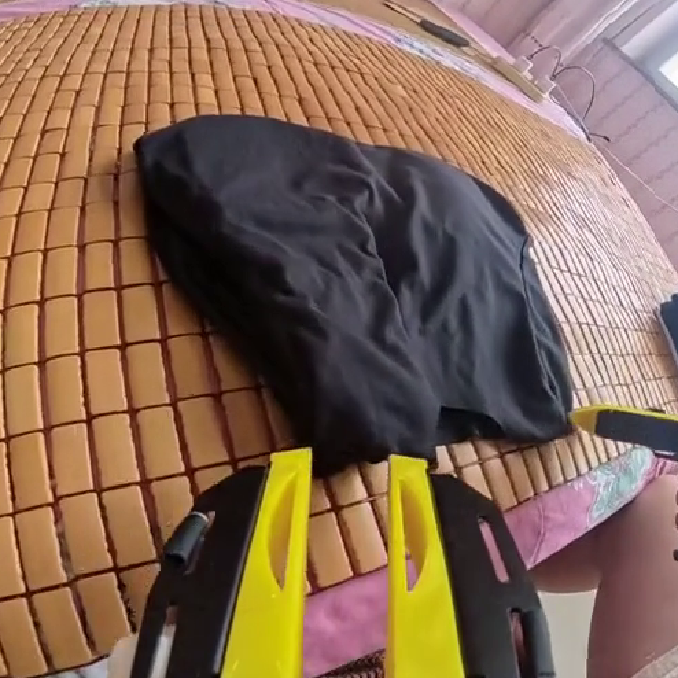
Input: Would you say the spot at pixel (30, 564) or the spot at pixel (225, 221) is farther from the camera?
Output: the spot at pixel (225, 221)
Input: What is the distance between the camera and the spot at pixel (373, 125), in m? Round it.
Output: about 0.46m
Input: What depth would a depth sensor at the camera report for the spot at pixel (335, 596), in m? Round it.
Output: about 0.18m
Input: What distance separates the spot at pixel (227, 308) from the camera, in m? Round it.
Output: about 0.24m
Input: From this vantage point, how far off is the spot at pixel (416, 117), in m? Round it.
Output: about 0.53m
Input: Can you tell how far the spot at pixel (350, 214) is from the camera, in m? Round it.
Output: about 0.29m
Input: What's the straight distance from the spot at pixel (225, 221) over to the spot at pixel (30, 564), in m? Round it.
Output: about 0.22m
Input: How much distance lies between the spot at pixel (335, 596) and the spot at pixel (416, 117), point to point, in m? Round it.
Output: about 0.60m
